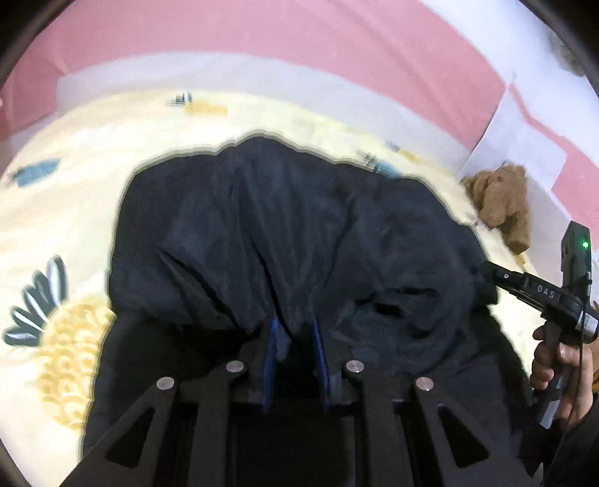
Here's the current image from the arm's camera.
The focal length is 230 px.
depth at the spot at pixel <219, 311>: 0.122 m
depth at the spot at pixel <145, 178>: 0.150 m
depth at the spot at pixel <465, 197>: 0.784 m
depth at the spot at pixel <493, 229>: 0.730 m
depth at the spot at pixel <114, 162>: 0.239 m
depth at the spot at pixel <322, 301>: 0.140 m
